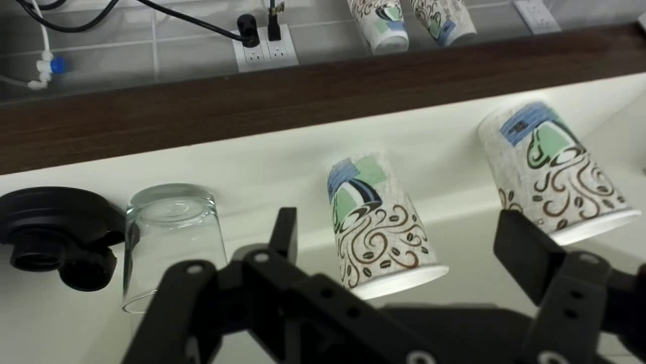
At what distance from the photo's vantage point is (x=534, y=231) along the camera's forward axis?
0.438ft

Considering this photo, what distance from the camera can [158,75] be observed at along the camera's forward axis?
69.3 cm

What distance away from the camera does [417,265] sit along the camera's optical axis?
0.265m

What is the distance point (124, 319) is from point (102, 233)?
20.6 cm

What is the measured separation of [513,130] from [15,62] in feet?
2.571

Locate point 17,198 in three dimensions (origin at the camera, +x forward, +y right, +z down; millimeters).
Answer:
(253, -211, 11)

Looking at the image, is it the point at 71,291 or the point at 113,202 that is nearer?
the point at 113,202

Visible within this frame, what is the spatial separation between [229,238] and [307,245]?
0.429ft

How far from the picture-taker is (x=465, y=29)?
0.592 meters

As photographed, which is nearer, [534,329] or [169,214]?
[534,329]

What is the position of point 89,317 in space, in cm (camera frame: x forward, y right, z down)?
(39.1, -24.9, 14.1)

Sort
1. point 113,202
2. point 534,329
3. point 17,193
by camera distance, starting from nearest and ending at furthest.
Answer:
point 534,329, point 17,193, point 113,202

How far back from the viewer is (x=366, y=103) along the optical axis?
0.286m

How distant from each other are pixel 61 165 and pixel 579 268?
0.284 metres

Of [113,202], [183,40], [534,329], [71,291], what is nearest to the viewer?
[534,329]

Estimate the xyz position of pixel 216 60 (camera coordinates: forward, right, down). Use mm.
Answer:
(717, -210, -237)

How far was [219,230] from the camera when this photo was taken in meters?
0.320

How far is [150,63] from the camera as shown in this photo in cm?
70.1

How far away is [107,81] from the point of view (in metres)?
0.674

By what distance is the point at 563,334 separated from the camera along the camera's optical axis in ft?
0.247

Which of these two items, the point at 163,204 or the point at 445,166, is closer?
the point at 163,204

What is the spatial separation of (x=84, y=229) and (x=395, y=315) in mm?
266

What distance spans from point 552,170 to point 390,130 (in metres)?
0.127
